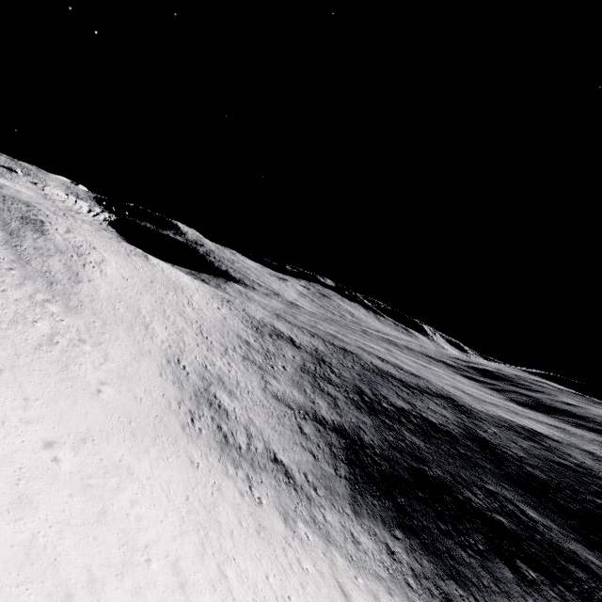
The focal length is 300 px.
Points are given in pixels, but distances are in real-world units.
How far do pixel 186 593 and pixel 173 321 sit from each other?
111ft

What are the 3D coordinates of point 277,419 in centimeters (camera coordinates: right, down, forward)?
(-286, 1477, 3738)

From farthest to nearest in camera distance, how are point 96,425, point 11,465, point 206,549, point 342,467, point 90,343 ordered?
point 342,467 > point 90,343 > point 96,425 > point 206,549 > point 11,465

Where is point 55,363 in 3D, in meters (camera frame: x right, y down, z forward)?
(-16.94, 4.31, 20.73)

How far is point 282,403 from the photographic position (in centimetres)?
4150

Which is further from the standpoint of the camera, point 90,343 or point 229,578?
point 90,343

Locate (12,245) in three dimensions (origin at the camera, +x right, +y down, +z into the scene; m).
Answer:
(-27.37, -5.22, 28.58)

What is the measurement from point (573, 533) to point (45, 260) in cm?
6798

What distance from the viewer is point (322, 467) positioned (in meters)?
34.1

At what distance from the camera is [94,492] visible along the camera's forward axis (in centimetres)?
1380

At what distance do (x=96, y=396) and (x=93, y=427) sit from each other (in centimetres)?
359

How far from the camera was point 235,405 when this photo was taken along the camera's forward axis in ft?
113

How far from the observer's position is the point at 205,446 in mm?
26188

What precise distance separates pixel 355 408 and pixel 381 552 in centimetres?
2481

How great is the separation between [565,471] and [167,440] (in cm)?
6546

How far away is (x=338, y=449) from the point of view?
127 feet

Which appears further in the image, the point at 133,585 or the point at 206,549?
the point at 206,549

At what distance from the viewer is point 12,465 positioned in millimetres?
11906

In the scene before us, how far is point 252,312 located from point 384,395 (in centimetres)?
3760

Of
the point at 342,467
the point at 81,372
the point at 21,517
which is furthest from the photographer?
the point at 342,467

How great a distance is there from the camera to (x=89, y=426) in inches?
711

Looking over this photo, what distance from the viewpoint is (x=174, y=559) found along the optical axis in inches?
535
